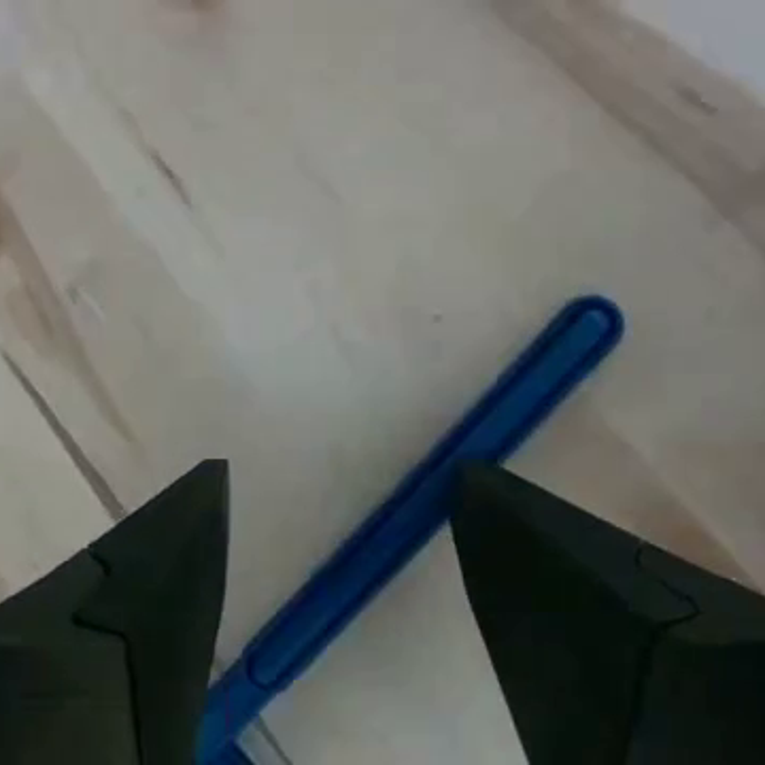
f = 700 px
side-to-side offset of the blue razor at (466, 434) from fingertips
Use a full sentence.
The TCP must translate sideways to align with the blue razor at (466, 434), by 2.0 cm to the right.
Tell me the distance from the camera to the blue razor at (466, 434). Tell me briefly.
The depth of the blue razor at (466, 434) is 11.9 cm.
